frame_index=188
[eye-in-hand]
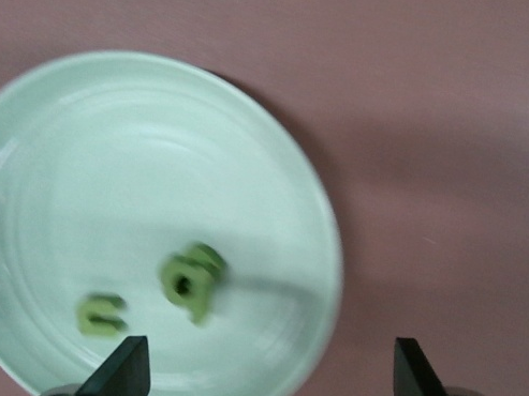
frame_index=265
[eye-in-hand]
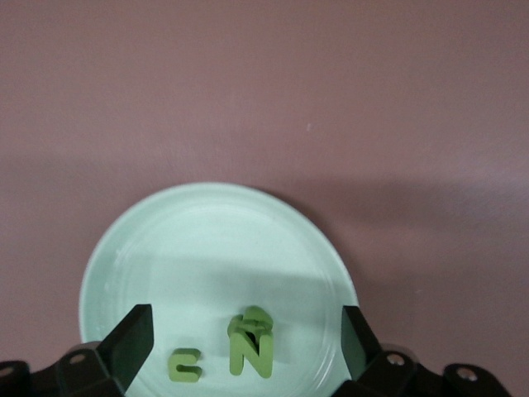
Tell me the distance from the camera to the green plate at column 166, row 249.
The depth of the green plate at column 166, row 249 is 24 cm.
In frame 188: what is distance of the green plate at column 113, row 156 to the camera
The range from the camera to the green plate at column 113, row 156 is 22 cm.
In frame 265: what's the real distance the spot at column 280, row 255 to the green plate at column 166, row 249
The distance separating the spot at column 280, row 255 and the green plate at column 166, row 249 is roughly 9 cm.
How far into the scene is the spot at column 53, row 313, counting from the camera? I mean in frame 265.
By my estimate, the spot at column 53, row 313 is 26 cm from the camera.
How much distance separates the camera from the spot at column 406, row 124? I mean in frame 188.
Relative to the camera, the spot at column 406, row 124 sits at a depth of 19 cm.
